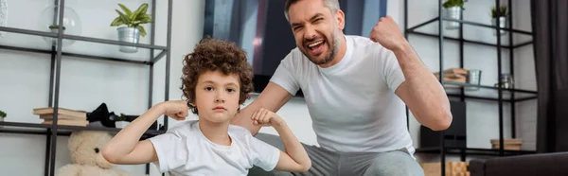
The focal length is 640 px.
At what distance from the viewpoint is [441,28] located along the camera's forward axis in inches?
151

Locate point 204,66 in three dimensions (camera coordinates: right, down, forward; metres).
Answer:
(-0.21, -0.06, 1.68)

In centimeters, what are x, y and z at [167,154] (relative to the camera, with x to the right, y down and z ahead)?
(-29, 17, 161)

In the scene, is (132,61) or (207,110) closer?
(207,110)

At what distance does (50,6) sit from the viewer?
9.92 feet

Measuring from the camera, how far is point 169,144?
164 centimetres

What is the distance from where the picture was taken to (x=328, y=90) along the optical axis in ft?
6.91

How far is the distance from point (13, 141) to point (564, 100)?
2.99 metres

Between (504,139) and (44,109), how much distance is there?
9.16ft

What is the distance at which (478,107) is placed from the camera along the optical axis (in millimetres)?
4281

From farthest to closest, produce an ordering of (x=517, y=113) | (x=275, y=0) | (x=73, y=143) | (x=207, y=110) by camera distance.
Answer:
(x=517, y=113)
(x=275, y=0)
(x=73, y=143)
(x=207, y=110)

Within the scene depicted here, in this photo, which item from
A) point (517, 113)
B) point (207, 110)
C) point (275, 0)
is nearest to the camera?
point (207, 110)

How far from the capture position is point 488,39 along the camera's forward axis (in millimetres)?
4387

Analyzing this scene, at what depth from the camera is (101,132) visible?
9.52 ft

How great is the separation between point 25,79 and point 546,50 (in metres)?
2.99

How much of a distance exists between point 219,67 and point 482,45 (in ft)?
10.2

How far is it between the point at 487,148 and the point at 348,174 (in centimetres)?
256

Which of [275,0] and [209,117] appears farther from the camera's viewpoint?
[275,0]

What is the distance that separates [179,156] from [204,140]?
9cm

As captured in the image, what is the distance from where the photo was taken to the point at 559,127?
12.3ft

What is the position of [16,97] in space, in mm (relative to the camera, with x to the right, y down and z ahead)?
(-1249, 46, 2980)

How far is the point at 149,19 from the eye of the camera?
3.04 meters

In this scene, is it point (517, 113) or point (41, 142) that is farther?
point (517, 113)
